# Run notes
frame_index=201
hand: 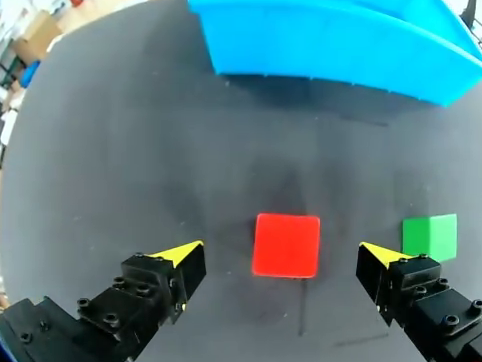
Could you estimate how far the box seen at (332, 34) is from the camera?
~9.3 cm.
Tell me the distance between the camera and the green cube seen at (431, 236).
~8.1 cm.
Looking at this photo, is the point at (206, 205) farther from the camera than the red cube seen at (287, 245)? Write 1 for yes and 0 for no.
1
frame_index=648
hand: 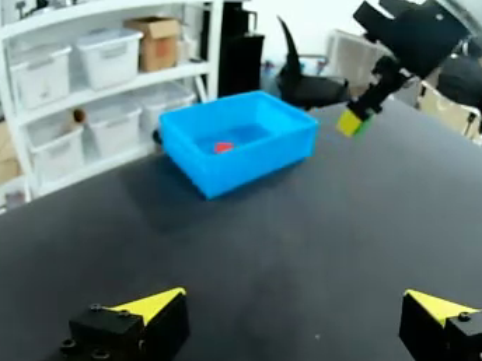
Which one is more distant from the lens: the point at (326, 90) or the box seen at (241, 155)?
The point at (326, 90).
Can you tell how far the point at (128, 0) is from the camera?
~114.4 cm.
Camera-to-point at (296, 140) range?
~48.6 cm.
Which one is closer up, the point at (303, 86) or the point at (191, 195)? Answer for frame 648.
The point at (191, 195).
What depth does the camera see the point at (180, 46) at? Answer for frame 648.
~155.1 cm.
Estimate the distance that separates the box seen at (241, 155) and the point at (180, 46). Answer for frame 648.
~138.8 cm.
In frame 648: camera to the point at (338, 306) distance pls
~29.1 cm.
